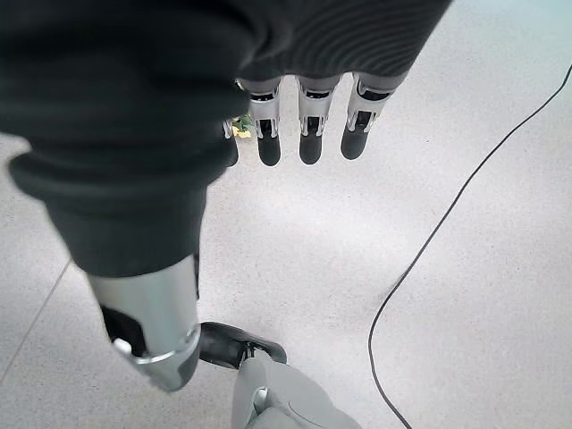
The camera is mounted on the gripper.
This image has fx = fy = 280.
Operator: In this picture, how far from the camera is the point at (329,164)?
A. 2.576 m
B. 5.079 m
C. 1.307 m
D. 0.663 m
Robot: D
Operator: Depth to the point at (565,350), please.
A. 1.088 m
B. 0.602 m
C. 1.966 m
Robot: B
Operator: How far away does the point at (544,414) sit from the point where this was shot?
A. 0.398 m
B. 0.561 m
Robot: B
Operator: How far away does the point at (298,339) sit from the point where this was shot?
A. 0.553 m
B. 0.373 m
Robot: A
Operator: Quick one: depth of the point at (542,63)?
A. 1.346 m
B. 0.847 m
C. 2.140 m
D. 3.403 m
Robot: B
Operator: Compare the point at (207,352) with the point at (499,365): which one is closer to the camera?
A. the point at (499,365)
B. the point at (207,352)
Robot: B
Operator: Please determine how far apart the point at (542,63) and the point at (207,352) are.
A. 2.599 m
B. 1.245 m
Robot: B
